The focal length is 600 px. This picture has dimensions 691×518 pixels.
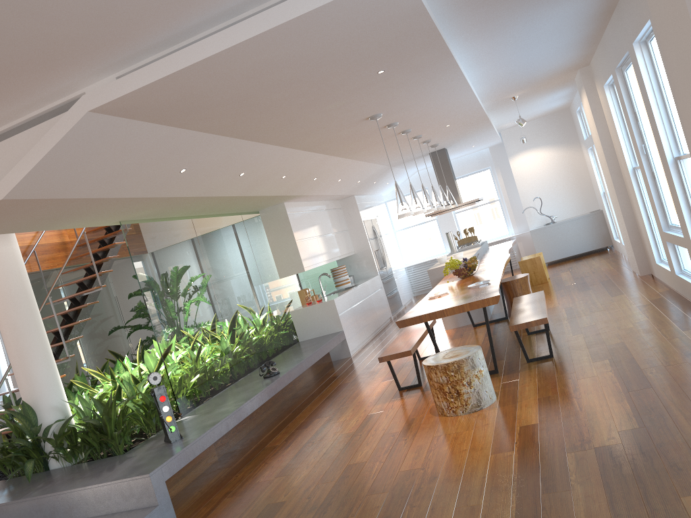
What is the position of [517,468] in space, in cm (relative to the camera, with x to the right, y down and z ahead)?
(93, 114, 325)

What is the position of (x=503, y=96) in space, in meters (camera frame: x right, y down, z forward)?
(2.05, -2.11, 7.78)

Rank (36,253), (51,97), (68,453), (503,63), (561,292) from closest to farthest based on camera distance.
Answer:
(51,97) → (68,453) → (503,63) → (36,253) → (561,292)

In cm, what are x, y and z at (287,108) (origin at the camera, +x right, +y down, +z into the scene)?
(-42, -111, 439)

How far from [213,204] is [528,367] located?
3.51 meters

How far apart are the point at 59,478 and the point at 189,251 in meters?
2.59

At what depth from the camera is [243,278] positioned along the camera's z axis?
7.34m

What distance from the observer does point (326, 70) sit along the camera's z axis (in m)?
3.77

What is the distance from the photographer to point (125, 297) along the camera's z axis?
893cm

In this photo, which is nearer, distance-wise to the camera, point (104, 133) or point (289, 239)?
point (104, 133)

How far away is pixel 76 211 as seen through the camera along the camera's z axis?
175 inches

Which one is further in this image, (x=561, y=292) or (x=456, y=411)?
(x=561, y=292)

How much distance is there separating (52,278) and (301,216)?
11.1 feet

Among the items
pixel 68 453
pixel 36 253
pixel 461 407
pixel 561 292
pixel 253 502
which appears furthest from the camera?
pixel 561 292

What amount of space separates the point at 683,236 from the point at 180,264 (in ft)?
15.6

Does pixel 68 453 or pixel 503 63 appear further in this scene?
pixel 503 63

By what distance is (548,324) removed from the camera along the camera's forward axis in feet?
20.2

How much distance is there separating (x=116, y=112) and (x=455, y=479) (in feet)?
9.20

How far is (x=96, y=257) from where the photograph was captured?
781 cm

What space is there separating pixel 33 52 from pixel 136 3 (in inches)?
22.8

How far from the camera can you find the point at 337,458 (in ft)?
14.0

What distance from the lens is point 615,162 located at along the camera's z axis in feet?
24.5

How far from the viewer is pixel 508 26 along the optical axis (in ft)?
15.4
